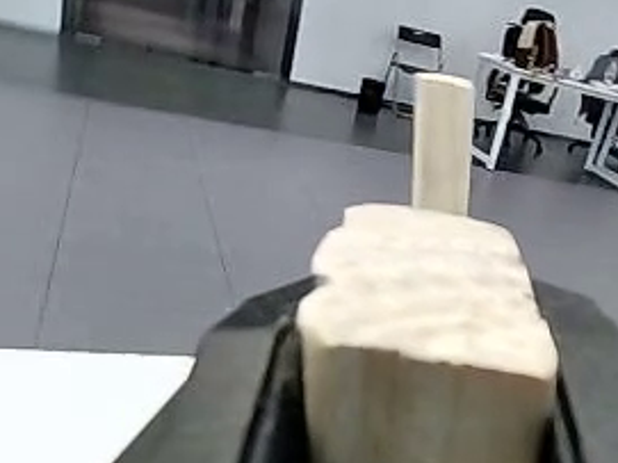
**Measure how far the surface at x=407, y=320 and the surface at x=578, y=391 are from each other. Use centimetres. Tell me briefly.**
It's about 2 cm.

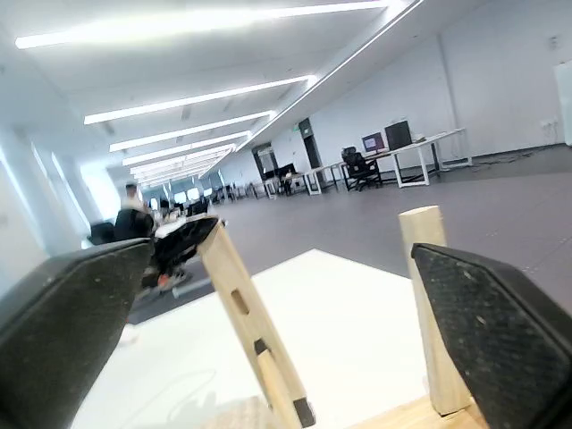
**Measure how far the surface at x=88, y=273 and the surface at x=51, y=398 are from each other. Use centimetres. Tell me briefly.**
It's about 3 cm.

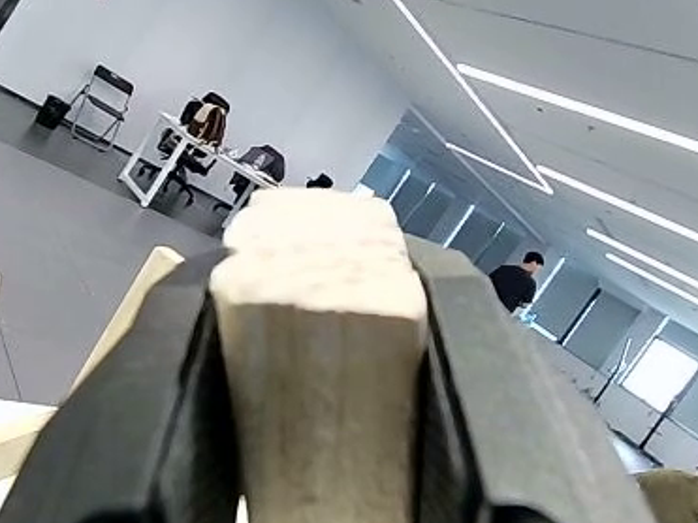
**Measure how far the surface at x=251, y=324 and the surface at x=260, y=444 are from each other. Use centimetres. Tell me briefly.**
It's about 2 cm.

